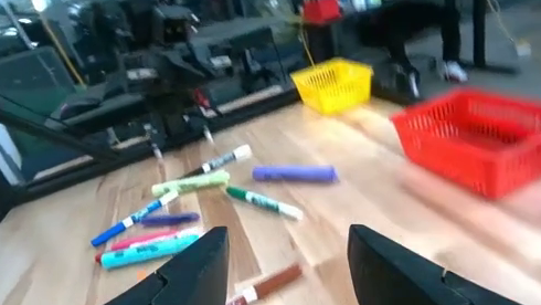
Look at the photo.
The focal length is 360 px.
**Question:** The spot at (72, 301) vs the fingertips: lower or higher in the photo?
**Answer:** lower

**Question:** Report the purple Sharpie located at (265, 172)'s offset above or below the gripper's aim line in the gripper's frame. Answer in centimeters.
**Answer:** down 11.4cm

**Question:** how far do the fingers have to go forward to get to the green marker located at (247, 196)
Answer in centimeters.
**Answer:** approximately 33.6cm

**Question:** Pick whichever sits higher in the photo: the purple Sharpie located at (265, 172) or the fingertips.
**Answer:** the purple Sharpie located at (265, 172)

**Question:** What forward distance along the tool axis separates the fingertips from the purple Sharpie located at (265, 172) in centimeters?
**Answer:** approximately 37.8cm

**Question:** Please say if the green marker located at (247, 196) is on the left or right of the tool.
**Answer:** left

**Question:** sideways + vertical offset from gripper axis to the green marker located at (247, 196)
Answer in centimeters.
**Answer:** left 2.3cm and down 13.1cm

